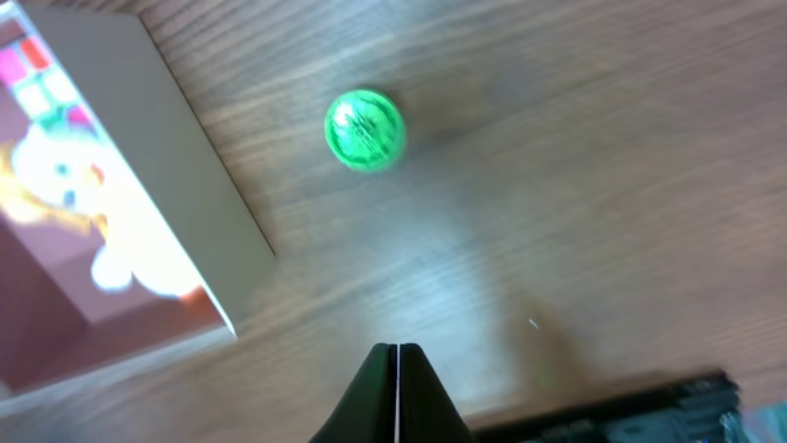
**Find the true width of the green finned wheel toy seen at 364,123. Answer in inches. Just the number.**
2.0

